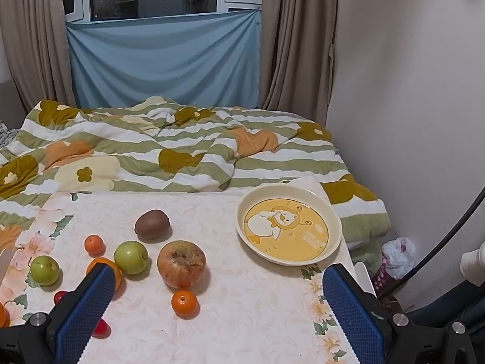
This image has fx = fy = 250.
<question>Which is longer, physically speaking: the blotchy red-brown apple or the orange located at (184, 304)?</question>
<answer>The blotchy red-brown apple.</answer>
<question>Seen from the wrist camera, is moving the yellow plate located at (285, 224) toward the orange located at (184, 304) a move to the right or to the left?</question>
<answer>Left.</answer>
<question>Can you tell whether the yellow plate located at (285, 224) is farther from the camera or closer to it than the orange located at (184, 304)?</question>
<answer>Farther.</answer>
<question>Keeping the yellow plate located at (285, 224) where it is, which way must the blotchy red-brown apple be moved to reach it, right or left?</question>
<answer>Right.</answer>
